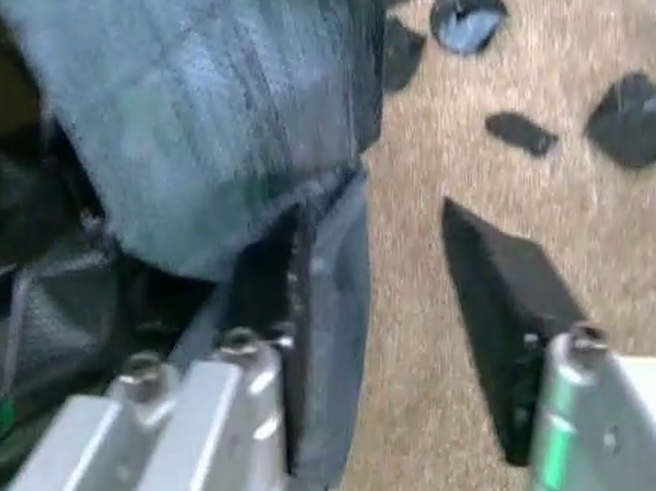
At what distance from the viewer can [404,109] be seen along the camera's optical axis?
0.419 m

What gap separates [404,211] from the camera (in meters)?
0.389

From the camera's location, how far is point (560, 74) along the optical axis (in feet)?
1.314

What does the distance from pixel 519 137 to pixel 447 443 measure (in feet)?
0.621

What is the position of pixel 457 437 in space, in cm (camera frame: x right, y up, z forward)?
(8.5, -9.4, 32.3)

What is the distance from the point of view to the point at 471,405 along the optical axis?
0.328 meters

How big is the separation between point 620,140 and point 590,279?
0.092 meters

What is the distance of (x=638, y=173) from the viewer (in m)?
0.361

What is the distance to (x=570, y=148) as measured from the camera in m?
0.378

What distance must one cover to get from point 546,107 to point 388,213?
0.143 m

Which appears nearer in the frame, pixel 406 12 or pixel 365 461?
pixel 365 461

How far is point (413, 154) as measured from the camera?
0.403 m

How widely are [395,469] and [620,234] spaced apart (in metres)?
0.203

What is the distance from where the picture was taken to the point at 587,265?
0.346 m

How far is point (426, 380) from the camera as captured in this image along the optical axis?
34.1 centimetres

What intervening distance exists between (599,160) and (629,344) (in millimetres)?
109

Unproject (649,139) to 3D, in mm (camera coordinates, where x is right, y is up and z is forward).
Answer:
(242, 60, 368)

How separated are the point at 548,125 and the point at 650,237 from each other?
0.314 ft

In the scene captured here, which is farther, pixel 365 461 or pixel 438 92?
pixel 438 92

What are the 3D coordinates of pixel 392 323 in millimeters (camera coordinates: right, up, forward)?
(47, -42, 360)
